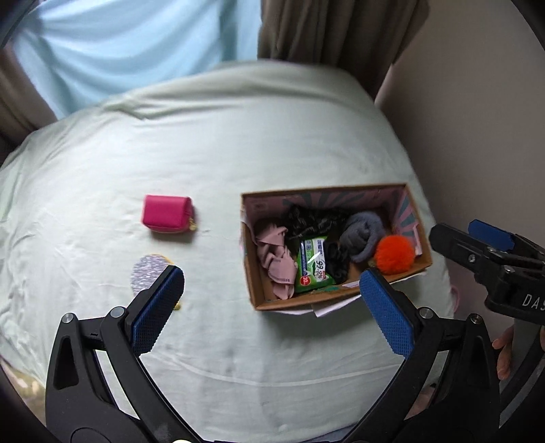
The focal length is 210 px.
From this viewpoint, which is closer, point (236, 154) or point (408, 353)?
point (408, 353)

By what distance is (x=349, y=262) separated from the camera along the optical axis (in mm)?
347

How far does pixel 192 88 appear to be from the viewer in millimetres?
482

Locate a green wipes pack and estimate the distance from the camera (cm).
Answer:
[311,264], 31.9 cm

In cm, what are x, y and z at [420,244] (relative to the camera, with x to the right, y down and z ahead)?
(25.2, 5.2, 28.6)

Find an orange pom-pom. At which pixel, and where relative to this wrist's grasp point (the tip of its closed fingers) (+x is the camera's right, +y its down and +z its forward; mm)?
(395, 253), offset (193, 28, 150)

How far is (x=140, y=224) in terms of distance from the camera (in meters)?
0.36

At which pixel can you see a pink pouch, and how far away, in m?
(167, 213), 0.341 m

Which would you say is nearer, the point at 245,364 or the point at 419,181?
the point at 245,364

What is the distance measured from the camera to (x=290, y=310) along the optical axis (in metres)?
0.25

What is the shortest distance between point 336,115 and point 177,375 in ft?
2.34

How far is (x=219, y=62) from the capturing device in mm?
706

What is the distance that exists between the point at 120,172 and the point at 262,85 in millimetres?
441

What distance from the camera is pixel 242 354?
29.1cm

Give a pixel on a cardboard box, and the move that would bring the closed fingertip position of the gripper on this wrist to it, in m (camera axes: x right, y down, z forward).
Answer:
(257,293), offset (-0.020, 0.077, 0.145)

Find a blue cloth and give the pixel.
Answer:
(119, 44)

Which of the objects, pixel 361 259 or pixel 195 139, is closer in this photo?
pixel 361 259

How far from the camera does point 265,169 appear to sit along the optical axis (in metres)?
0.44

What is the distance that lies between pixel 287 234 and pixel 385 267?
0.17 metres

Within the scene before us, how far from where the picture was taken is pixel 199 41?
0.58 metres

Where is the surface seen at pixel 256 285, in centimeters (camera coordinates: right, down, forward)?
(-2.2, 10.4, 28.9)

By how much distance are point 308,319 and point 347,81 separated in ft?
2.29
